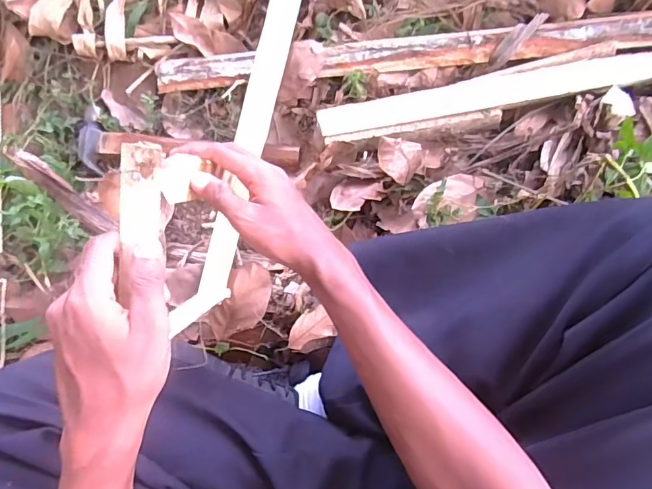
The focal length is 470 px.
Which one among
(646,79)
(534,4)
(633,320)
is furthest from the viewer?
(534,4)

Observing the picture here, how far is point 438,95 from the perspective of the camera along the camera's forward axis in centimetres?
55.6

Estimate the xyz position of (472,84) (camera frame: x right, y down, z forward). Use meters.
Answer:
(0.173, -0.189, 0.550)

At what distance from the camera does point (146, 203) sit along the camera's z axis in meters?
0.331

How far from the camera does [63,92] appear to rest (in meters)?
0.627

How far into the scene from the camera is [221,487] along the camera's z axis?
1.354ft

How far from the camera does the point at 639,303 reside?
0.977 feet

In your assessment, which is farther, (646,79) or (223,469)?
(646,79)

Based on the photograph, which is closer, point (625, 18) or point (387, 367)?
point (387, 367)

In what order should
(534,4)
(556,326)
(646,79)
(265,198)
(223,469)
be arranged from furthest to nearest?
1. (534,4)
2. (646,79)
3. (223,469)
4. (265,198)
5. (556,326)

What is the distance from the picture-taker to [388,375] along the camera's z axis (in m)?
0.336

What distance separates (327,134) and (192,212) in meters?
0.202

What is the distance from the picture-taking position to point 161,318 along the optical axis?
0.317 m

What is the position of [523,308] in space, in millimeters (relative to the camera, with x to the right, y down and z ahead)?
(155, 50, 362)

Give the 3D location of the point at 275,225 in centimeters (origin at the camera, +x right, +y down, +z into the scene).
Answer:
(-3.9, -1.5, 36.8)

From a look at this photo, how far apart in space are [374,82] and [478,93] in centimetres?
12.2

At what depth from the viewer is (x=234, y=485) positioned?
16.37 inches

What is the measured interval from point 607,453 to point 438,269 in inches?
7.92

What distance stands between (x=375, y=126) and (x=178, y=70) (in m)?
0.260

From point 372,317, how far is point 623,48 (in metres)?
0.449

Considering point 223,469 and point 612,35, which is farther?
point 612,35

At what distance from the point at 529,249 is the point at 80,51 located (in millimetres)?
571

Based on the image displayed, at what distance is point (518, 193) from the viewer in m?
0.510
